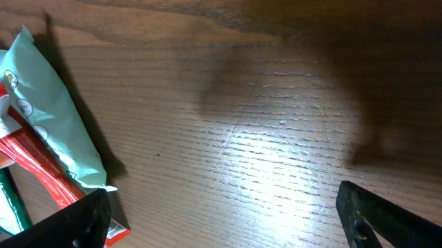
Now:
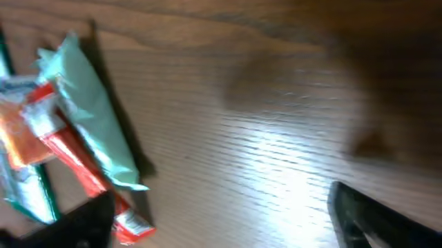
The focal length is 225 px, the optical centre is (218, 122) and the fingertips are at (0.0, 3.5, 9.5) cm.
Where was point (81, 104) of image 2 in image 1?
[39, 104]
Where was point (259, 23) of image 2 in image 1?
[217, 14]
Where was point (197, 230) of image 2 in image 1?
[172, 228]
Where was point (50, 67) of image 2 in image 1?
[2, 65]
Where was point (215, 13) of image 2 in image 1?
[173, 4]
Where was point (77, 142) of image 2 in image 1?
[37, 145]
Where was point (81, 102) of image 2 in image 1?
[38, 102]
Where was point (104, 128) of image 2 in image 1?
[67, 129]
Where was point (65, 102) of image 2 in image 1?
[21, 104]
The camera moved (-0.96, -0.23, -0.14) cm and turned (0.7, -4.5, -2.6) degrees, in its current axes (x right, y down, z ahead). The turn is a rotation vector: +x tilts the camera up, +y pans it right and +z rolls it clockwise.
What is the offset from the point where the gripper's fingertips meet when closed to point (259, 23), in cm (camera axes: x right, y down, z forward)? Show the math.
In image 1: (217, 14)
Lens distortion: small
Without the rotation = (217, 14) rotated by (-0.7, 4.5, 2.6) degrees = (239, 17)
Shift in x = 239 - 259 = -20 px
Pixels from centre = 239 - 218 = 21 px
Depth = (focal length * move right - pixels from centre * move ahead) / shift = (225 * (-0.96) - 21 * (-0.14)) / (-20) = (-216 - (-2.94)) / (-20) = -213.06 / (-20) = 10.7 cm
Right of the camera = (x - centre x) * depth / focal length = (259 - 218) * 10.7 / 225 = 1.9 cm
Down from the camera = (y - centre y) * depth / focal length = (23 - 122) * 10.7 / 225 = -4.7 cm
From the fingertips = (right, down, depth) - fingertips = (1.9, -4.7, 10.7) - (0.0, 3.5, 9.5) = (1.9, -8.2, 1.2) cm
Would the fingertips close on that exact spot? no
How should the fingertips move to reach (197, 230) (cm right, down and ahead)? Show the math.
In image 1: (172, 228)
Lens distortion: small
Without the rotation = (172, 228) rotated by (-0.7, 4.5, 2.6) degrees = (185, 228)
Shift in x = 185 - 197 = -12 px
Pixels from centre = 185 - 218 = -33 px
Depth = (focal length * move right - pixels from centre * move ahead) / shift = (225 * (-0.96) - (-33) * (-0.14)) / (-12) = (-216 - 4.62) / (-12) = -220.62 / (-12) = 18.4 cm
Right of the camera = (x - centre x) * depth / focal length = (197 - 218) * 18.4 / 225 = -1.7 cm
Down from the camera = (y - centre y) * depth / focal length = (230 - 122) * 18.4 / 225 = 8.8 cm
From the fingertips = (right, down, depth) - fingertips = (-1.7, 8.8, 18.4) - (0.0, 3.5, 9.5) = (-1.7, 5.3, 8.9) cm
Would the fingertips close on that exact spot? no
